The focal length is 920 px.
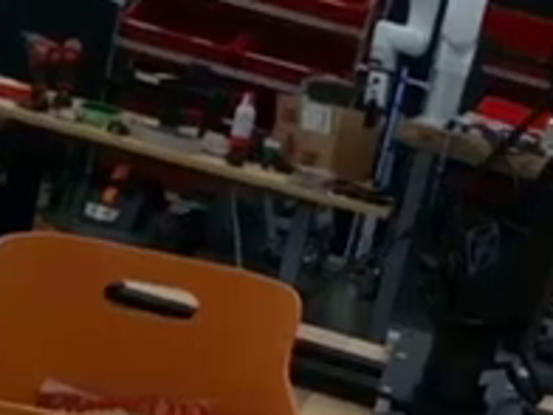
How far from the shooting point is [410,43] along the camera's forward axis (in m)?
2.93

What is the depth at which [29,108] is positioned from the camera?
3366 millimetres

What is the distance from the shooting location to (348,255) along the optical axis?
337.3 cm

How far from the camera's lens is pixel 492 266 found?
70.6 cm

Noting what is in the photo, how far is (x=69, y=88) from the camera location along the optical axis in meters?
3.54

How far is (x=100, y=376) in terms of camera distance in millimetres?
617

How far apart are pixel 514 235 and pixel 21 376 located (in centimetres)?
36.4

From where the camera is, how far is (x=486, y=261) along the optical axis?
2.366 ft

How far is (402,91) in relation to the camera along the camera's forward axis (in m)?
3.07

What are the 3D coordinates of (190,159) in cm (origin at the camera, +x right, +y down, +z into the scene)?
(-26.5, -14.7, 304.8)

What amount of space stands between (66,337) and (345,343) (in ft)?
1.21

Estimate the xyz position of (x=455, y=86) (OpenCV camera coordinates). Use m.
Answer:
(0.565, -0.375, 2.855)

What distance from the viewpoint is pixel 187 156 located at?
3.07m

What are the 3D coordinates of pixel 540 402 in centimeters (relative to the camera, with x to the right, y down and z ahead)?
(25.2, 18.5, 83.6)
